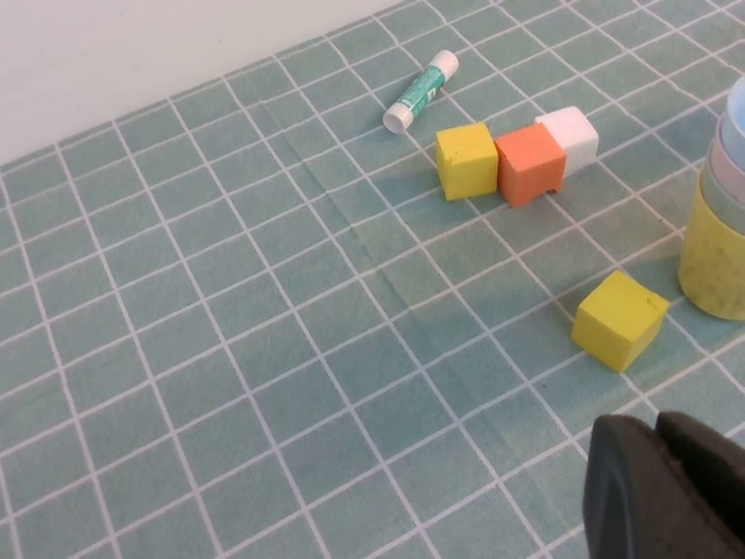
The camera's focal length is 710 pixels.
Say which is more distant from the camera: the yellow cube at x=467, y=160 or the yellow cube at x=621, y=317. The yellow cube at x=467, y=160
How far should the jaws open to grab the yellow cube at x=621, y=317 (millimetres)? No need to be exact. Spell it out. Forty-three millimetres
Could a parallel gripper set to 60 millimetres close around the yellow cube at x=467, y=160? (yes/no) Yes
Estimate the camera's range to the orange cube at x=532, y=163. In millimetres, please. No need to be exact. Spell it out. Four hundred fifty-three millimetres
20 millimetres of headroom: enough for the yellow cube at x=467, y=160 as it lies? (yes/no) No
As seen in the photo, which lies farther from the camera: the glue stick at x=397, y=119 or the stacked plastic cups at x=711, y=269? The glue stick
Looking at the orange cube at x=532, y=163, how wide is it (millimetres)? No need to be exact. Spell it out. Forty-three millimetres
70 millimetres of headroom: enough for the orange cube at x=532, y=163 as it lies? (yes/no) Yes
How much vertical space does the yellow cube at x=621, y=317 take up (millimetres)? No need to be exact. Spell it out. Thirty-five millimetres
